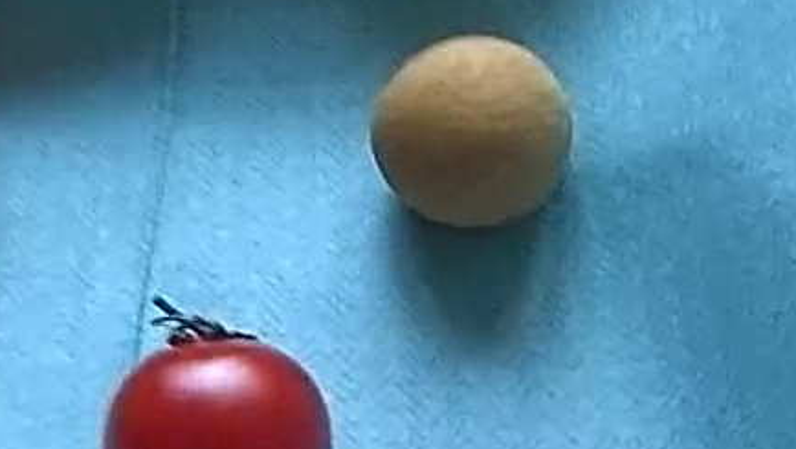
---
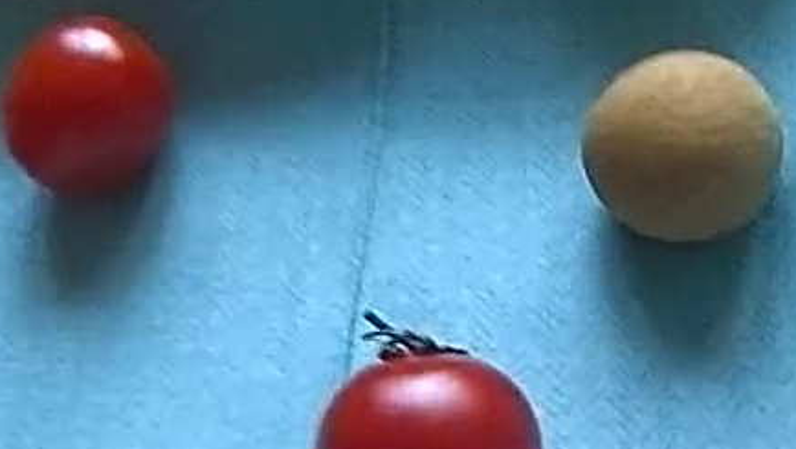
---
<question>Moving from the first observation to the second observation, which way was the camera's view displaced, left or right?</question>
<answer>left</answer>
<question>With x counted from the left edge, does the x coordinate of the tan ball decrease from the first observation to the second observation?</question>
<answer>no</answer>
